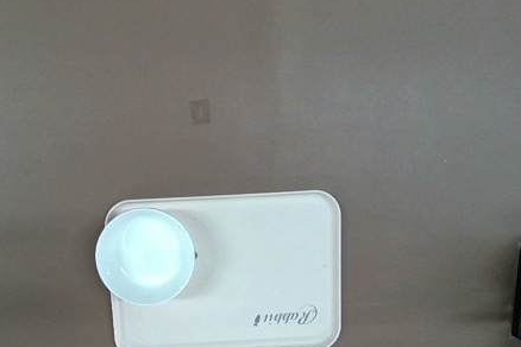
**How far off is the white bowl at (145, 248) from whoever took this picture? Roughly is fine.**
59 centimeters.

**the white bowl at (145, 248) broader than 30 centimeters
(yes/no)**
No.

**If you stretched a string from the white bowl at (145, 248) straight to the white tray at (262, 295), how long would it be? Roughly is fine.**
17 centimeters.

